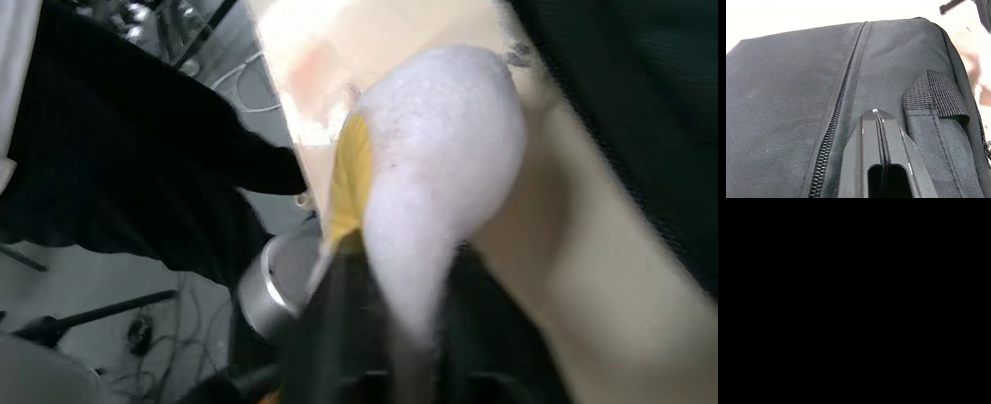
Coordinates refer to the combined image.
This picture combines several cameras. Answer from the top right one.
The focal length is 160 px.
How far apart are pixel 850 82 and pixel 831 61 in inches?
1.57

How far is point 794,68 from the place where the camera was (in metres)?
0.16

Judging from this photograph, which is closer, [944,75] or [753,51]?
[944,75]

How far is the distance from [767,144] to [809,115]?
0.102 feet

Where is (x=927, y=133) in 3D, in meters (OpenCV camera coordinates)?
(0.039, 0.020, 0.091)

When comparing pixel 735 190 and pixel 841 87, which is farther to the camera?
pixel 841 87

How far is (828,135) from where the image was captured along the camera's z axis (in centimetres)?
9.3

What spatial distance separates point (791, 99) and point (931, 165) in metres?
0.11

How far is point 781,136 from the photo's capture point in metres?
0.10

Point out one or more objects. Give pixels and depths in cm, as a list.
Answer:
- webbing handle (935,97): 10.4 cm

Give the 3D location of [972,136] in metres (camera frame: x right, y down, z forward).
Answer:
(0.067, 0.022, 0.094)

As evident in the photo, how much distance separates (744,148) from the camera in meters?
0.10

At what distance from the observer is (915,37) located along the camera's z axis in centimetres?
16.2

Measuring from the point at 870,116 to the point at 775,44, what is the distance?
174mm

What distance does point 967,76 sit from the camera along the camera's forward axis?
0.12 metres

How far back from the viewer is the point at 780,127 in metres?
0.11

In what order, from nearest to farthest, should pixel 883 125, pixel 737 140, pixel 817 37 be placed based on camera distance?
pixel 883 125 → pixel 737 140 → pixel 817 37

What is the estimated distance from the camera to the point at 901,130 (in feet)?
0.24
